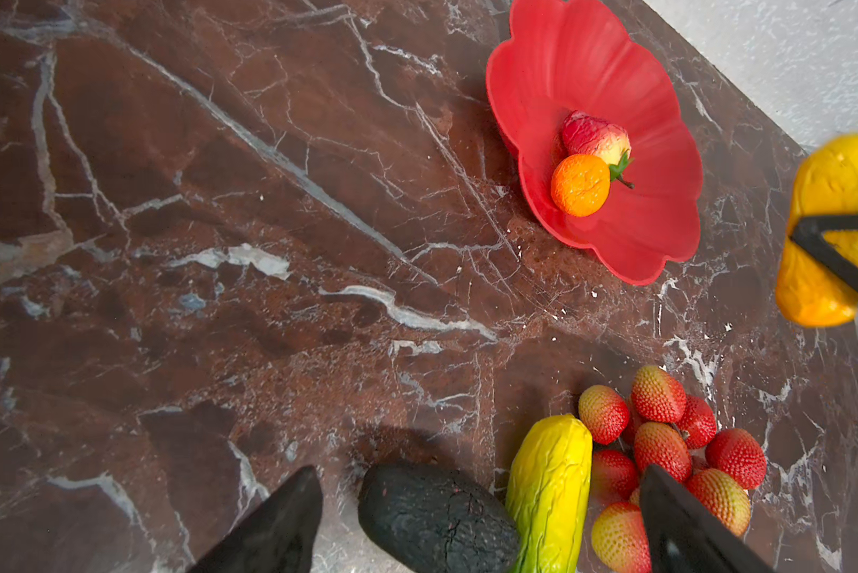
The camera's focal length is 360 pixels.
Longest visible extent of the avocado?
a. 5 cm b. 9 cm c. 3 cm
b
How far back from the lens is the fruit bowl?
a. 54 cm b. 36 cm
b
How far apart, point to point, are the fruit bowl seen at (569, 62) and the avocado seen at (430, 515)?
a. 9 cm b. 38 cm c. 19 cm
b
